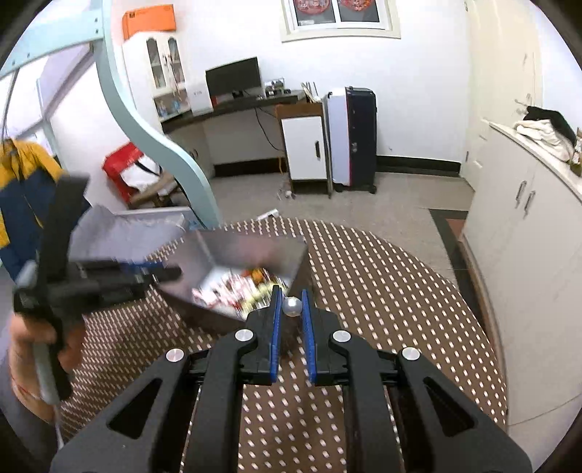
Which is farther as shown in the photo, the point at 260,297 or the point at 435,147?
the point at 435,147

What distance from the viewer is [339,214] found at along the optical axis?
58.43 inches

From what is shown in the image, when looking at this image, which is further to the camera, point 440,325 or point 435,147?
point 435,147

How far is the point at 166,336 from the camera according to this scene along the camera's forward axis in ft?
0.706

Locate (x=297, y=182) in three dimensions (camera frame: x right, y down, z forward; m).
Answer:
(0.053, -0.449, 1.784)

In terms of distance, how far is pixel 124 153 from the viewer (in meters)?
1.315

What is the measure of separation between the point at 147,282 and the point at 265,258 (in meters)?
0.132

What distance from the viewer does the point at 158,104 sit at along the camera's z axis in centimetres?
143.3

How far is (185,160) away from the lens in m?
0.654

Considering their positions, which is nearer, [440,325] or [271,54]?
[440,325]

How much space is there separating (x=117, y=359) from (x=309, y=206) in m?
1.514

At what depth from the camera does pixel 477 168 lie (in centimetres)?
139.1

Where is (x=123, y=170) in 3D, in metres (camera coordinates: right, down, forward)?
(-1.212, -0.487, 1.245)

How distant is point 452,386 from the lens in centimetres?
4.2

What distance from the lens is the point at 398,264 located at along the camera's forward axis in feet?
0.811

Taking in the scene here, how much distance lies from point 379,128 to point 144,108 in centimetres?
209.5

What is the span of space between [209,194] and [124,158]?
122.7 centimetres

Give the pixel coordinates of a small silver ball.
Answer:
(291, 305)
